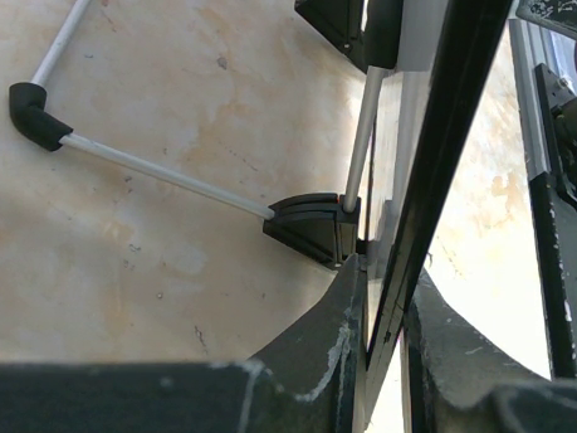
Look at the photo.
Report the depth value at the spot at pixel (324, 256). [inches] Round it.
approx. 10 inches

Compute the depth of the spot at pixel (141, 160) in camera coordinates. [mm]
approx. 224 millimeters

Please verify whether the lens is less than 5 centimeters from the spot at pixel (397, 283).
no

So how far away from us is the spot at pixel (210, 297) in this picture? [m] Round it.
approx. 0.22 meters

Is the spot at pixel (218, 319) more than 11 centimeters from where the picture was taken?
yes

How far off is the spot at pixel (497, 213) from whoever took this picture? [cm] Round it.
approx. 38 centimeters

